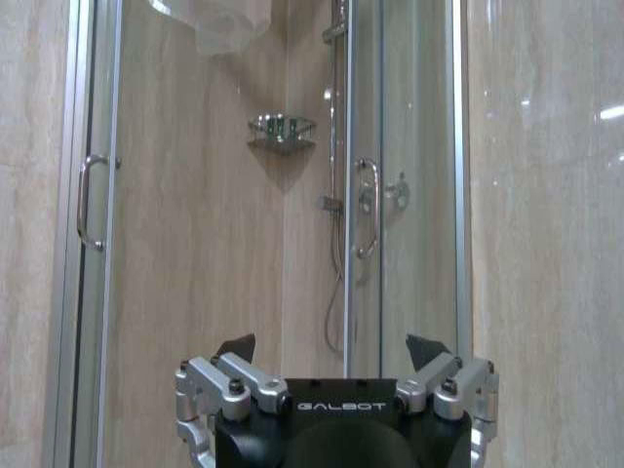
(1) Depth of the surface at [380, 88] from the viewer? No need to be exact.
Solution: 27 inches
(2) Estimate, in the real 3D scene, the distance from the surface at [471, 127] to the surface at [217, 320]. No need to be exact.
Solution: 41 inches
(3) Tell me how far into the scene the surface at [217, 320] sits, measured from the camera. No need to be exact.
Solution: 51 inches
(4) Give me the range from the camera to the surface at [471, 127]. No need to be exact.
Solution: 35 inches
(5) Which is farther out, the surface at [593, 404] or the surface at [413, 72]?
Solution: The surface at [413, 72]
